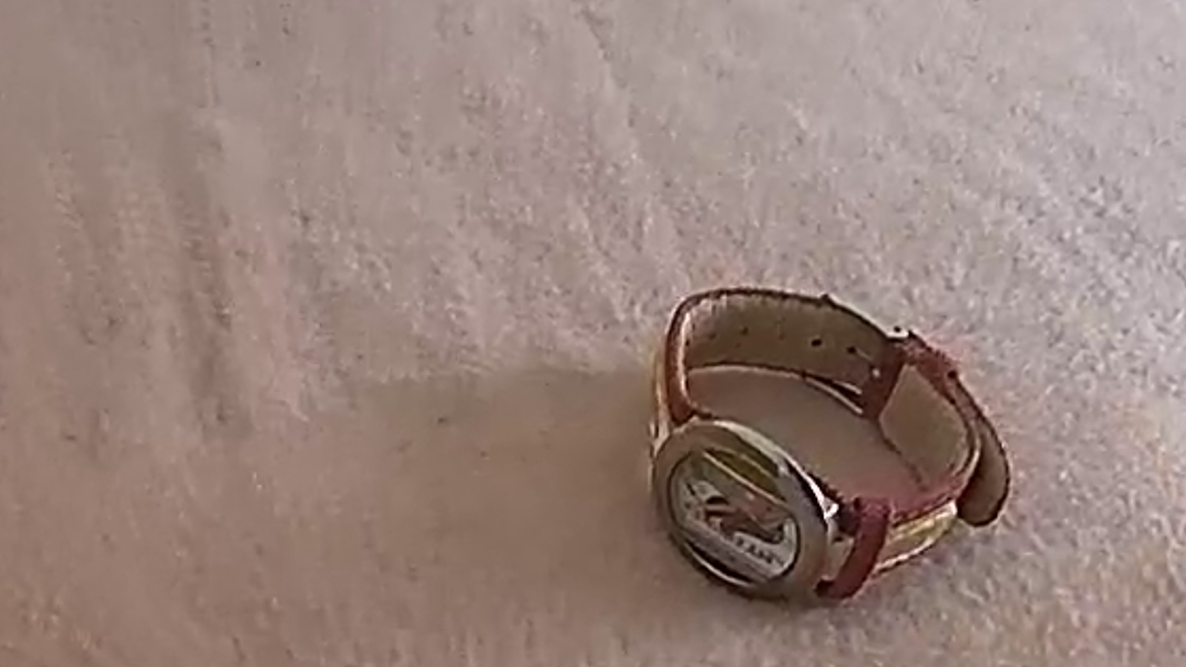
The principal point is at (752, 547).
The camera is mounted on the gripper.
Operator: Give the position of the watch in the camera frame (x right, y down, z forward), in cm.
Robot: (-0.3, 0.6, 20.4)
